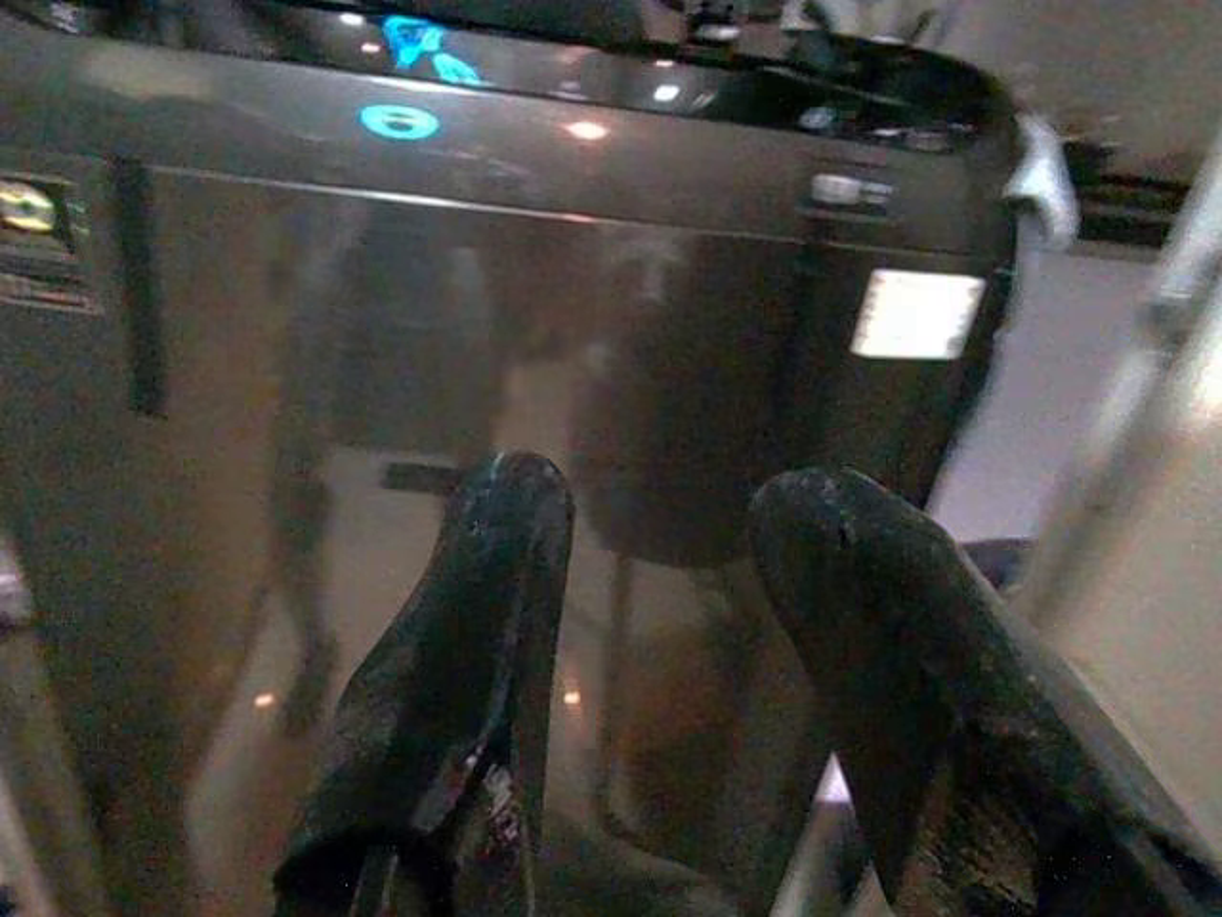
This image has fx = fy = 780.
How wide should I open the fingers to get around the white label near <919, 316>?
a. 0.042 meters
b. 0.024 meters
a
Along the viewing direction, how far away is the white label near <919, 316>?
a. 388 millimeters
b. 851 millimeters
a
